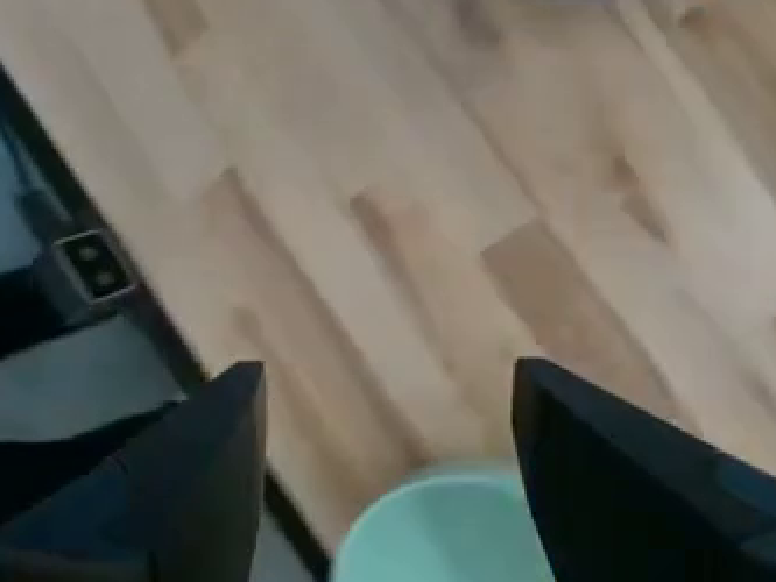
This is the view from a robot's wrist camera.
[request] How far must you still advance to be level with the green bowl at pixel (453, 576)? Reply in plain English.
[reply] The green bowl at pixel (453, 576): 9.9 in.
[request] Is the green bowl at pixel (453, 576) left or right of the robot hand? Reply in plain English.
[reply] right
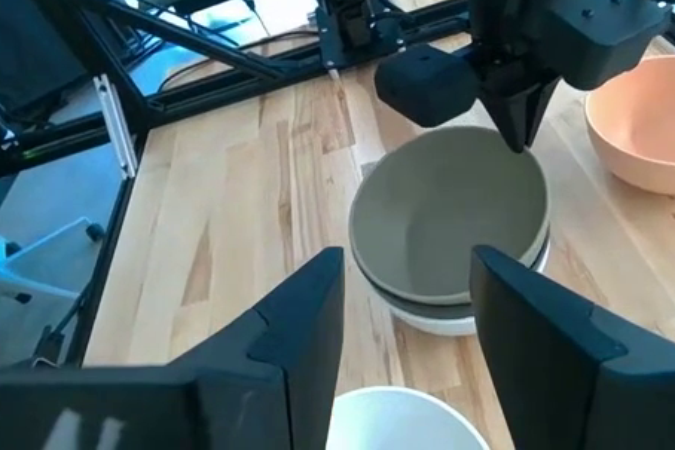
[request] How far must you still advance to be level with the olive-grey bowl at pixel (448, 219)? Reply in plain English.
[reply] The olive-grey bowl at pixel (448, 219): 9.6 in.
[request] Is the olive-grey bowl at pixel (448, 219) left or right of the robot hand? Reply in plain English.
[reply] right
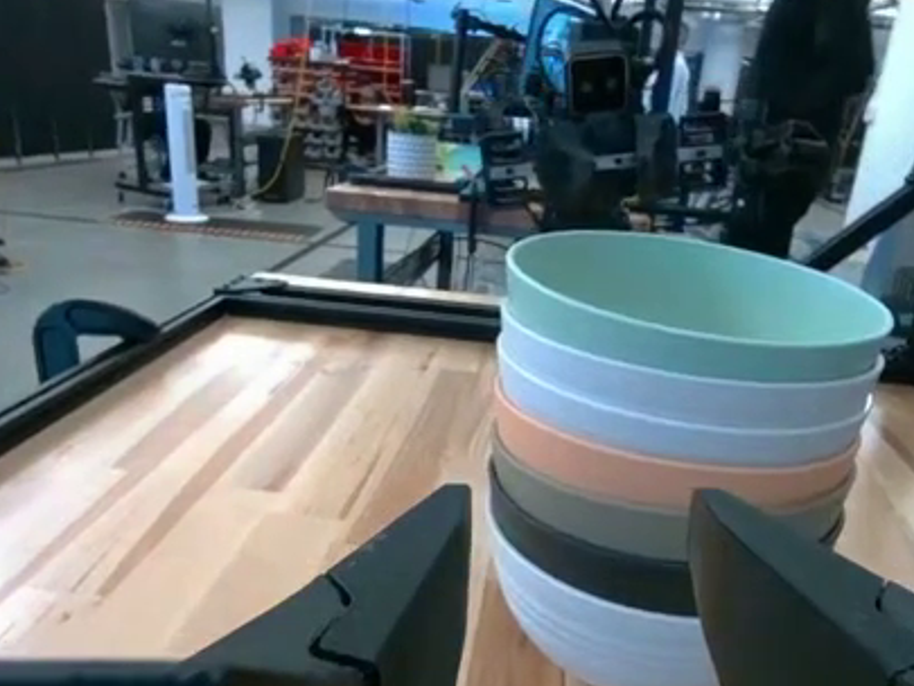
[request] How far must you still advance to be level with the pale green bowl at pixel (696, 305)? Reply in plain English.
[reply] The pale green bowl at pixel (696, 305): 10.0 in.
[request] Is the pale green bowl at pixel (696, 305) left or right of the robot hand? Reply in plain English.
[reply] right
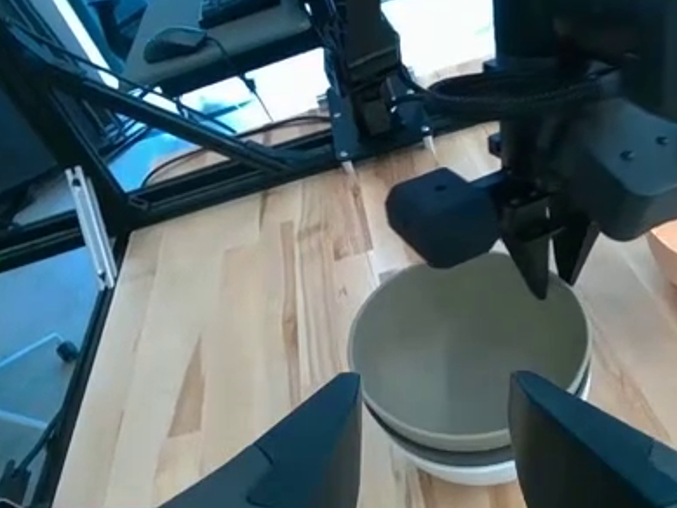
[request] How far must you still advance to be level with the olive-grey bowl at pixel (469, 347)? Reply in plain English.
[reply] The olive-grey bowl at pixel (469, 347): 9.8 in.
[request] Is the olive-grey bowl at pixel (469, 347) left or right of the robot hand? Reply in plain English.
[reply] right
